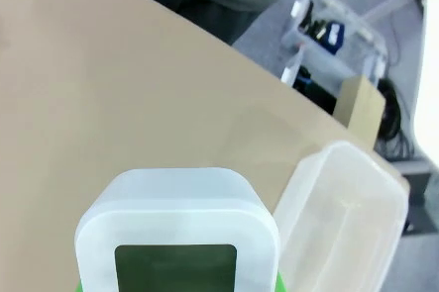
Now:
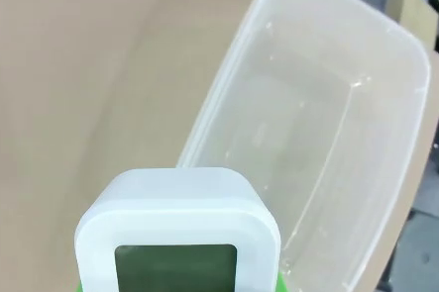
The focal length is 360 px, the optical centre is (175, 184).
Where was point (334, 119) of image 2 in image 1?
[334, 233]
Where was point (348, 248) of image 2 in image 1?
out of view
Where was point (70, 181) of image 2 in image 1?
hidden
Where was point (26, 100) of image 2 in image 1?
hidden
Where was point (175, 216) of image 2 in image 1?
moved
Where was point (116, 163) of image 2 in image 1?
hidden
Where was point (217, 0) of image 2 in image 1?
[269, 140]
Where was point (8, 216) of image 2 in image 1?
out of view
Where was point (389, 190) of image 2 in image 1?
[372, 287]
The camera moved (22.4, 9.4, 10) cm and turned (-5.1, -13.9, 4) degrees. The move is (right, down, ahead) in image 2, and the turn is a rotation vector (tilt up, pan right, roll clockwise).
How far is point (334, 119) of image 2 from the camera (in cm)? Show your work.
In image 1: (334, 233)
Lens distortion: too large to triangulate
Depth ≈ 41.3 cm
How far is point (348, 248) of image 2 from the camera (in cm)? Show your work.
In image 1: out of view, so can't triangulate
Depth ≈ 36.1 cm
